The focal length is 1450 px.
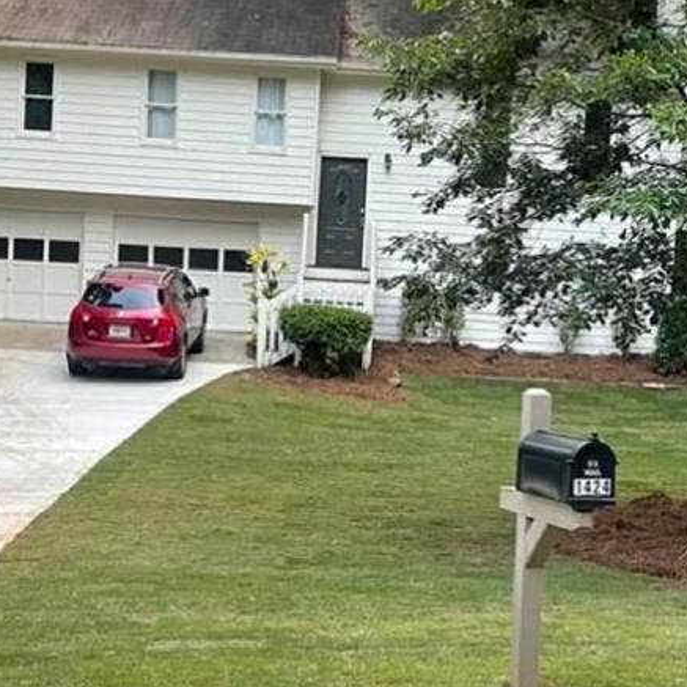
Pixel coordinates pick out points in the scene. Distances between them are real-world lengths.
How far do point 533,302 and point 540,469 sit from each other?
8.17 meters

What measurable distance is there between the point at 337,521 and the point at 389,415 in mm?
7895

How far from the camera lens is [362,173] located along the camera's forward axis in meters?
28.8

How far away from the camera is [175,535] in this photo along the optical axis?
1207cm

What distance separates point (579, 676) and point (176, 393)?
1525cm

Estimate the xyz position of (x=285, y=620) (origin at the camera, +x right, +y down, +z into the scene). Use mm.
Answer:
(-330, 1574, 8257)

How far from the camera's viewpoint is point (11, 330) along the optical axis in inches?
1089

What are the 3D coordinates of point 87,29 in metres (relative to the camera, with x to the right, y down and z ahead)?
(-4.96, -6.09, 28.23)

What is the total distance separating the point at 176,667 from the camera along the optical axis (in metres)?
6.89

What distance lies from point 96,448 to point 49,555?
5.88 meters

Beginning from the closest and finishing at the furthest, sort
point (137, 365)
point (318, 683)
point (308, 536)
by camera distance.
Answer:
point (318, 683) → point (308, 536) → point (137, 365)

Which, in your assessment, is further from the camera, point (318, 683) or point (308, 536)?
point (308, 536)

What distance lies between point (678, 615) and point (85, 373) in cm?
1529

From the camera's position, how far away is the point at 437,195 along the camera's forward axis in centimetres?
1317

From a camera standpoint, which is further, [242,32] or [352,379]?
[242,32]

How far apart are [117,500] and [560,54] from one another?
5.84 m

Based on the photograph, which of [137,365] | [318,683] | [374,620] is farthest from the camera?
[137,365]

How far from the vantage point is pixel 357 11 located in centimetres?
3013

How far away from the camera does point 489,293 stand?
12.7 meters

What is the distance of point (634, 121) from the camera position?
12.6 metres

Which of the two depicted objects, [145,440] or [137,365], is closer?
[145,440]

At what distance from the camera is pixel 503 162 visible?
12.5 metres

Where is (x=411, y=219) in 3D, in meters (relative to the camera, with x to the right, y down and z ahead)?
(1.34, -2.46, 28.71)
